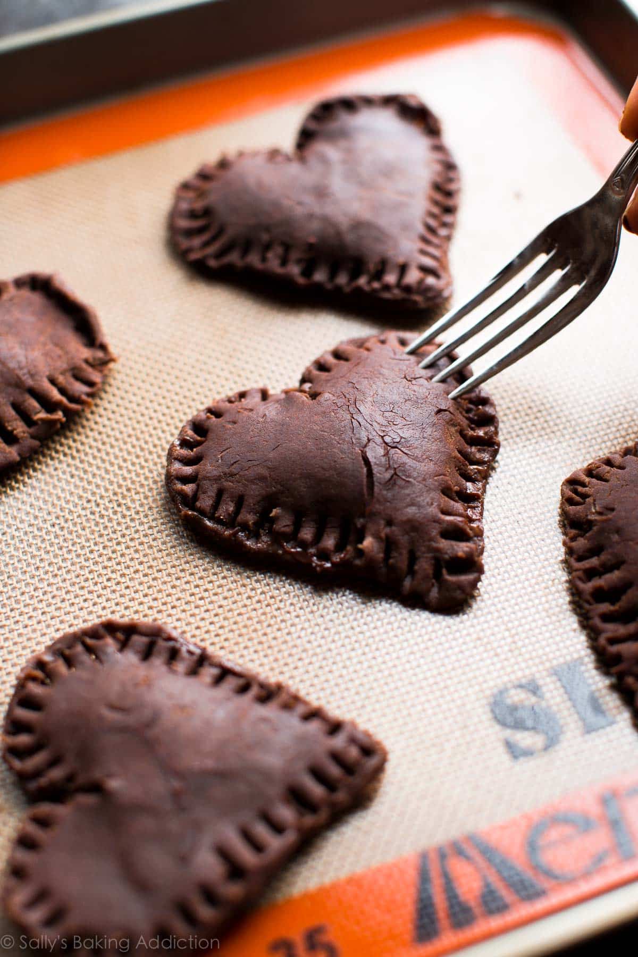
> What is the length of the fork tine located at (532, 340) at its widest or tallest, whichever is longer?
4.7 centimetres.
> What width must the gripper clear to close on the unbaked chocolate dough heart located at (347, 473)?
7.9 centimetres.
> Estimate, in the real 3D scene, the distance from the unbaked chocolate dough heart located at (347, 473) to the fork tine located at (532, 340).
6.0 centimetres.
